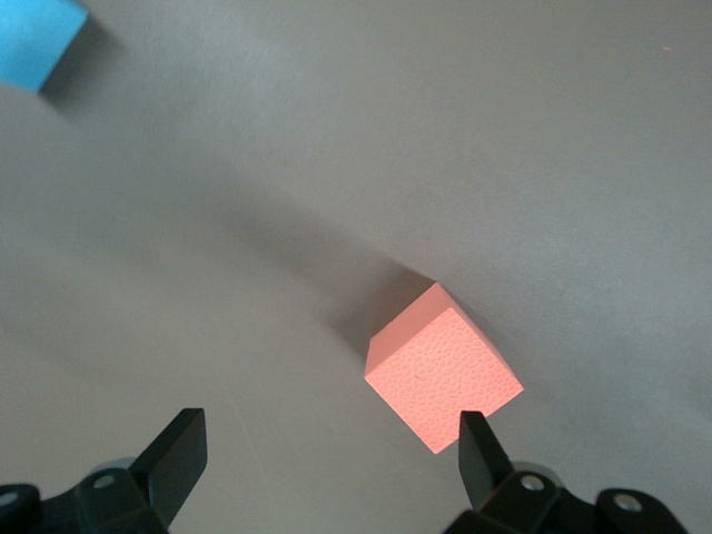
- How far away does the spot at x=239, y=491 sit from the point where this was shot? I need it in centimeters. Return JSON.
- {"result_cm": 31.9}
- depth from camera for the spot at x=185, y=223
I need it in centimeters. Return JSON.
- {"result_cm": 28.3}
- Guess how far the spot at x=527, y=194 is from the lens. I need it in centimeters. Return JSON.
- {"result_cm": 26.4}
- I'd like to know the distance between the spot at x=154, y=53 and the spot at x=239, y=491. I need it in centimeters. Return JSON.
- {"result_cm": 30.6}
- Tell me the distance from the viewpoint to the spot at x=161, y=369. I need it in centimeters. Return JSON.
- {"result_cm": 30.5}
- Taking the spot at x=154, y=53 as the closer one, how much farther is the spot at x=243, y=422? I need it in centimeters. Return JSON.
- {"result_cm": 4.4}
